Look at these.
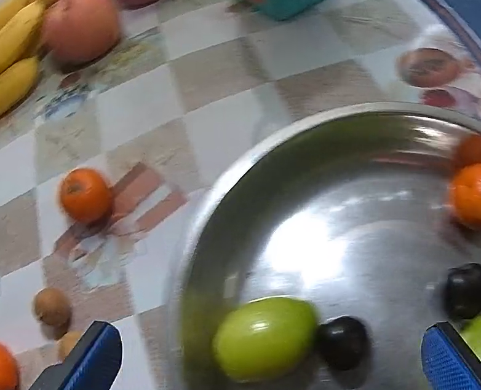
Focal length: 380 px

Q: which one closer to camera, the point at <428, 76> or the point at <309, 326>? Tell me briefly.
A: The point at <309, 326>.
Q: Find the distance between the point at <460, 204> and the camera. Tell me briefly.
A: About 6.9 inches from the camera.
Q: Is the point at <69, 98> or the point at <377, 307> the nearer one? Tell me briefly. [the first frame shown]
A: The point at <377, 307> is closer.
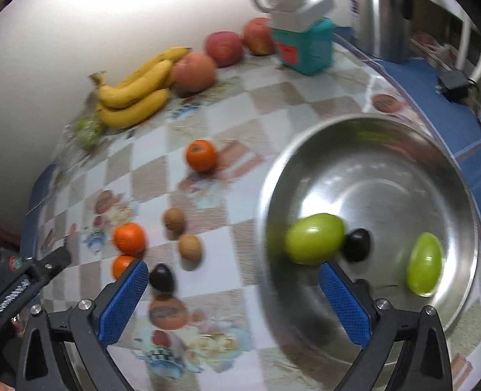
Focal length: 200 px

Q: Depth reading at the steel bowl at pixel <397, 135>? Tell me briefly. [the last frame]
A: Looks like 6.2 inches.
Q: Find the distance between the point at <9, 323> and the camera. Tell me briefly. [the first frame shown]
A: The camera is 8.9 inches from the point at <9, 323>.
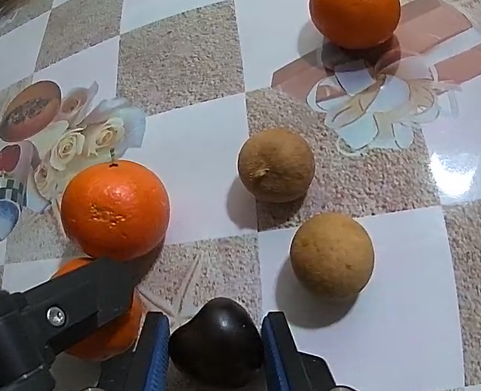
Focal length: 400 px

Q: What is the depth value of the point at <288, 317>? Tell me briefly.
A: It's roughly 5.0 inches from the lens.
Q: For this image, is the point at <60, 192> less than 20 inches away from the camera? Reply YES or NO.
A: YES
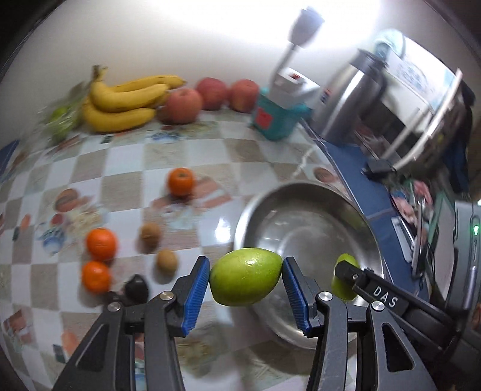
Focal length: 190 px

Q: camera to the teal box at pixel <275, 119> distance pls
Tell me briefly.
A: I'd estimate 11.7 inches.
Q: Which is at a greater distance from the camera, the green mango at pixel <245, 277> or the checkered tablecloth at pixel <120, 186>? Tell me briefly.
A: Farther: the checkered tablecloth
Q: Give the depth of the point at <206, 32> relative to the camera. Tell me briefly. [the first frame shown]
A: It's roughly 11.6 inches from the lens.
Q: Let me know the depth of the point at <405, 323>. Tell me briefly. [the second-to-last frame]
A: Its depth is about 4.5 inches.
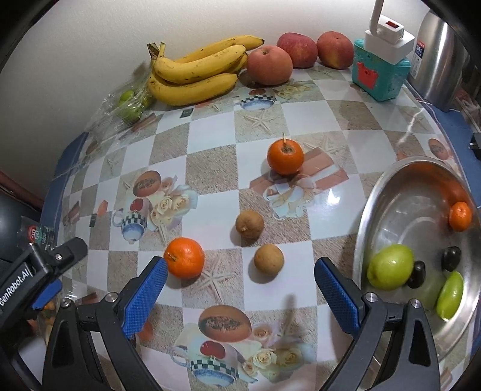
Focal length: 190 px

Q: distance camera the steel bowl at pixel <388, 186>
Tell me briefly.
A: Roughly 5.0 inches from the viewpoint.
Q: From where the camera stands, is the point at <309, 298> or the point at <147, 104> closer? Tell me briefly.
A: That's the point at <309, 298>.
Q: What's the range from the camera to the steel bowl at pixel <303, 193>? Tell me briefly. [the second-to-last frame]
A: About 10.1 inches from the camera.
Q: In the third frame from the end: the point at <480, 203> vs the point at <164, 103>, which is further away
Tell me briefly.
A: The point at <164, 103>, I'd say.
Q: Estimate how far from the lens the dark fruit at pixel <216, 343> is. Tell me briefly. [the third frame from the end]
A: It's 4.2 inches away.
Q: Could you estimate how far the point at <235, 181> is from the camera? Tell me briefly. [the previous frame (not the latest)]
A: Estimated at 10.2 inches.
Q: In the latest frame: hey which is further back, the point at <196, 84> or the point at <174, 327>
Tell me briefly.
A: The point at <196, 84>, it's more distant.
